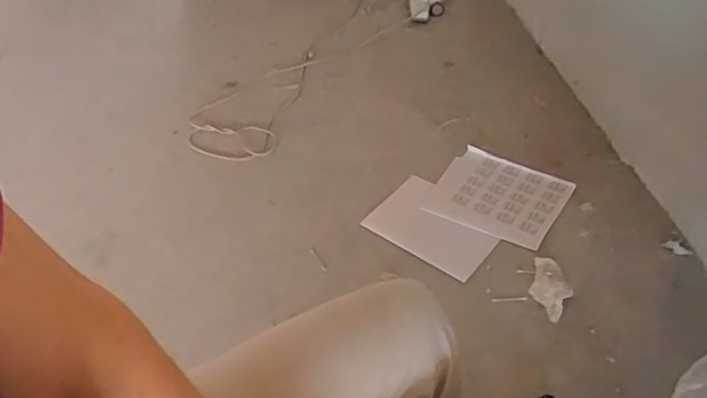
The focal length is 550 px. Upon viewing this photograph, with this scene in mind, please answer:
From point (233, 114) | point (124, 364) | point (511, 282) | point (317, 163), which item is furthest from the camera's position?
point (233, 114)

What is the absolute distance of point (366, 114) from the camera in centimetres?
166.8

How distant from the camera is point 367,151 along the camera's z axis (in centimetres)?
154.7

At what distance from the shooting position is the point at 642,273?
1165mm

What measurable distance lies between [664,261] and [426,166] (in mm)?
597

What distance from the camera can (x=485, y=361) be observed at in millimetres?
1052

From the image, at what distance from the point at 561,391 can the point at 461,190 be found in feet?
1.789

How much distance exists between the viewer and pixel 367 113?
1673mm

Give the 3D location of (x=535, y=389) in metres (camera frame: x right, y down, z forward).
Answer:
(0.334, 0.348, 1.002)

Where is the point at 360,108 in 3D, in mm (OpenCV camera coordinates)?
(22, -278, 1690)

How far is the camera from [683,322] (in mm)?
1055

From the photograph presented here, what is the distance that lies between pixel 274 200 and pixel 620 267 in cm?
83.2

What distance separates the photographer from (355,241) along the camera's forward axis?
1.318m

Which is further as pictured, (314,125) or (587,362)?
(314,125)

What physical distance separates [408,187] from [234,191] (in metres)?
0.467

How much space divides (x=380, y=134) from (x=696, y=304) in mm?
888

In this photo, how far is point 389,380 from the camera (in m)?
0.538

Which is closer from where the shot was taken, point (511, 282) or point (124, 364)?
point (124, 364)

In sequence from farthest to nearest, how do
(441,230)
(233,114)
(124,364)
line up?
(233,114) > (441,230) > (124,364)

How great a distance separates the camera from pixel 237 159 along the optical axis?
1.544 m

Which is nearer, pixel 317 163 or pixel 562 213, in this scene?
pixel 562 213

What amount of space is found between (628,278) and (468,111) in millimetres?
647

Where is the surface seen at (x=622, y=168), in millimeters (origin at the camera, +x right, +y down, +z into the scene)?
(644, -74, 1310)
